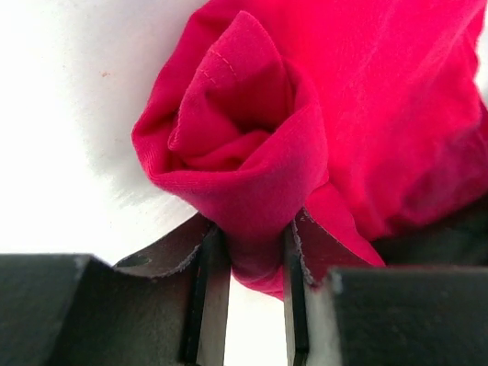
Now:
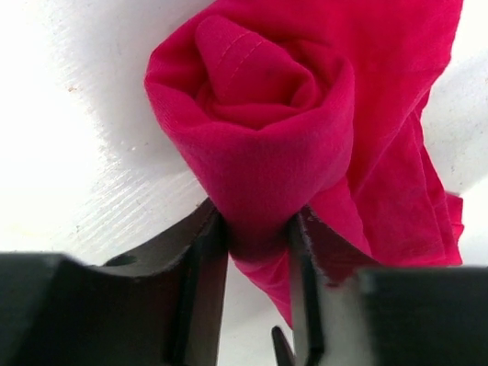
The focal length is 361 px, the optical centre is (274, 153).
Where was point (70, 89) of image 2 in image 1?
[104, 74]
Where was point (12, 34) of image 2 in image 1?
[47, 19]
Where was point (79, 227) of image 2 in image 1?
[113, 223]
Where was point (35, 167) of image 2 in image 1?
[69, 161]
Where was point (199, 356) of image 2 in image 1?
on the gripper
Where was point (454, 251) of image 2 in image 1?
hidden
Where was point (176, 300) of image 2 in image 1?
on the gripper
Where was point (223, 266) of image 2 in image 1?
on the gripper
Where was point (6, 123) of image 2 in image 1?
[41, 115]
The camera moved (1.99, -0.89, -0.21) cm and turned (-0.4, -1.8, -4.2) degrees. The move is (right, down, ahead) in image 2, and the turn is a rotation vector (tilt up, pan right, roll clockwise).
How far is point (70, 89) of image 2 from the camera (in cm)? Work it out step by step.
Same point in image 1: (104, 74)
Lens distortion: small
With the camera's turn undone = (104, 74) rotated by (0.4, 1.8, 4.2) degrees = (124, 61)
Parallax in x = 124 - 70 = 54 px
Pixels from centre = 124 - 274 = -150 px
Depth = (focal length * move right - pixels from centre * move ahead) / parallax = (361 * 1.99 - (-150) * (-0.21)) / 54 = (718.39 - 31.5) / 54 = 686.89 / 54 = 12.7 cm
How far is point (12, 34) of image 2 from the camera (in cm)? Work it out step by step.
Same point in image 1: (47, 19)
Lens distortion: small
With the camera's turn undone = (47, 19) rotated by (0.4, 1.8, 4.2) degrees = (72, 3)
Parallax in x = 72 - 12 = 60 px
Pixels from centre = 72 - 274 = -202 px
Depth = (focal length * move right - pixels from centre * move ahead) / parallax = (361 * 1.99 - (-202) * (-0.21)) / 60 = (718.39 - 42.42) / 60 = 675.97 / 60 = 11.3 cm
